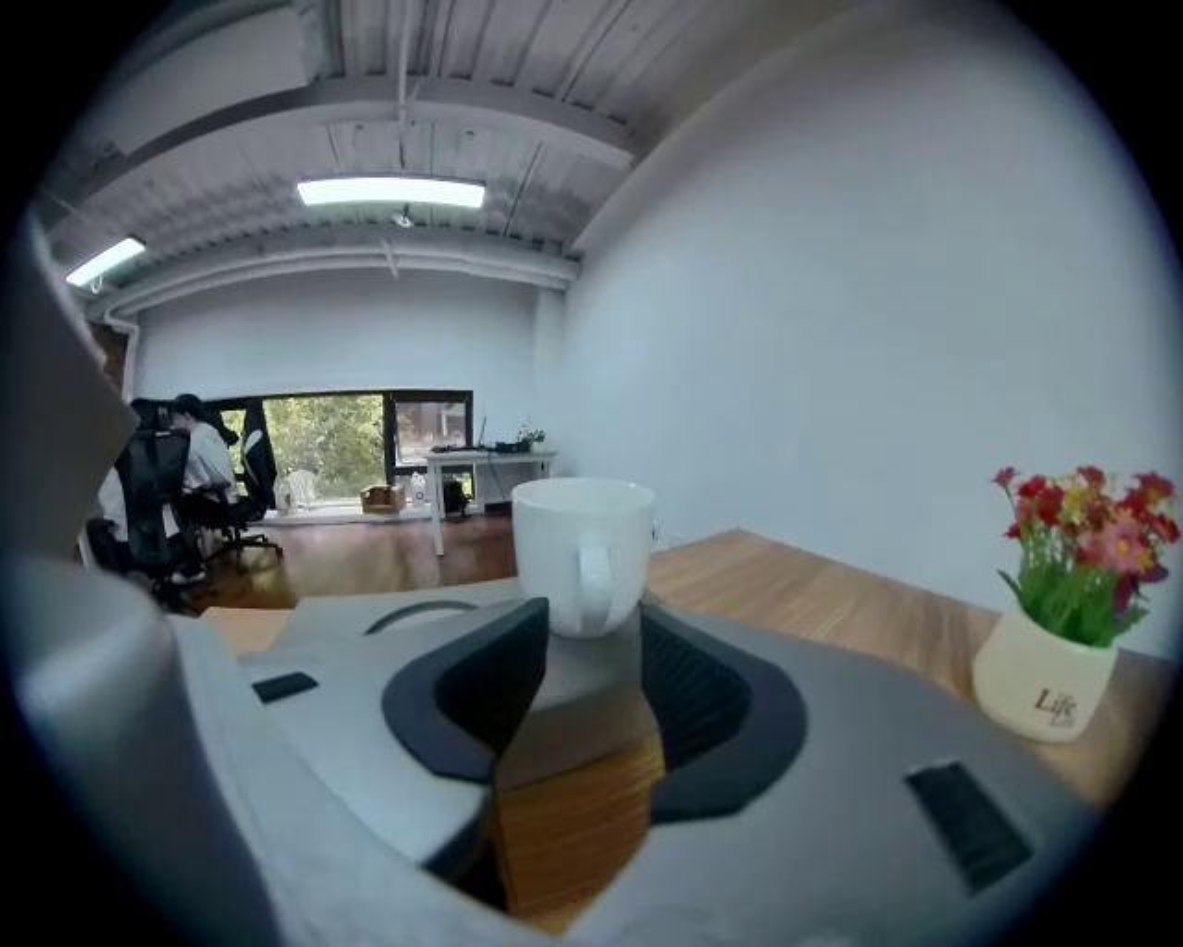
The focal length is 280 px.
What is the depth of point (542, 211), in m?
2.11
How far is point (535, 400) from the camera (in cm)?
307.4
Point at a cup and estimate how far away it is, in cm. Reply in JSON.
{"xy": [581, 531], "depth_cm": 12.5}
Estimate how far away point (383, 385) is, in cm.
256.6
